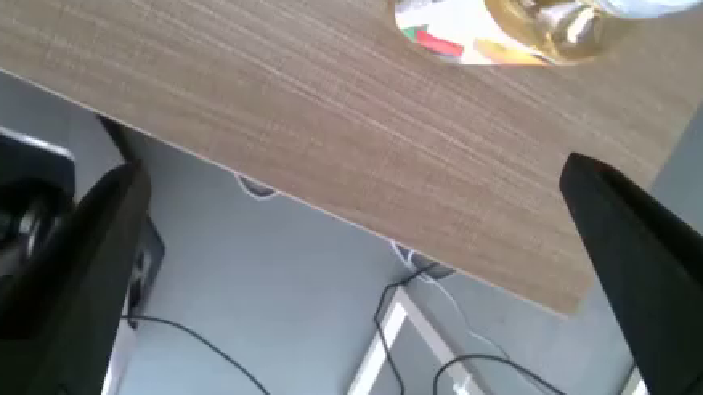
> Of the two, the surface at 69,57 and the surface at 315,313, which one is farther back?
The surface at 315,313
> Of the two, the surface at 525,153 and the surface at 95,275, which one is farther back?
The surface at 525,153
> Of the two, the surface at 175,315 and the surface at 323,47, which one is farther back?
The surface at 175,315
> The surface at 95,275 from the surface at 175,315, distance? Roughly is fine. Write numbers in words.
One thousand one hundred seven millimetres
